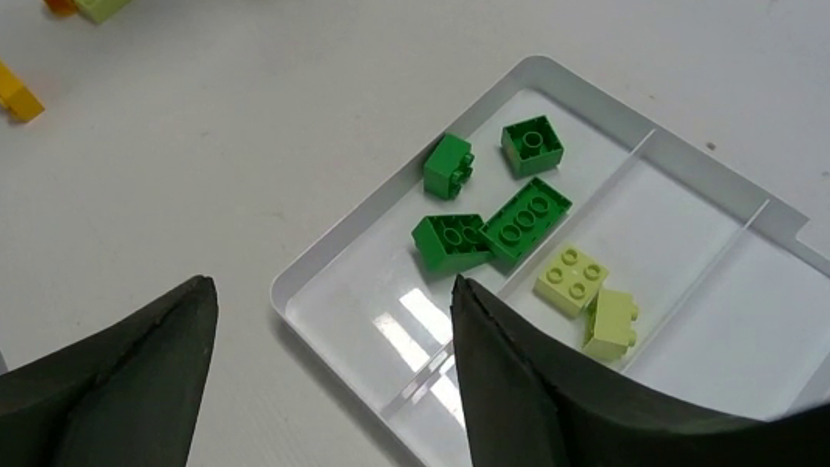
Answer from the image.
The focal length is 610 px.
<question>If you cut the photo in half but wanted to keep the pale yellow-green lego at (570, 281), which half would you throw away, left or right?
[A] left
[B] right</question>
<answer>A</answer>
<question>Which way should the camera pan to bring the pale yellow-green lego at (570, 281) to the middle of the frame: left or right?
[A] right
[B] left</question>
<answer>A</answer>
